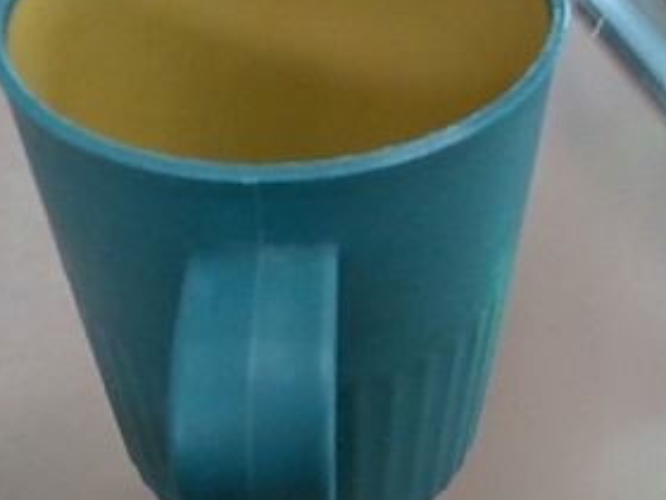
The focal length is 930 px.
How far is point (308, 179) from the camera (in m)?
0.10
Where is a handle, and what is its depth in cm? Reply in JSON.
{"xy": [255, 327], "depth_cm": 9.6}
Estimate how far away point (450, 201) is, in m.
0.10
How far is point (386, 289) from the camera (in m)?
0.11
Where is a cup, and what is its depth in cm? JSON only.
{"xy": [272, 77], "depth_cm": 16.5}
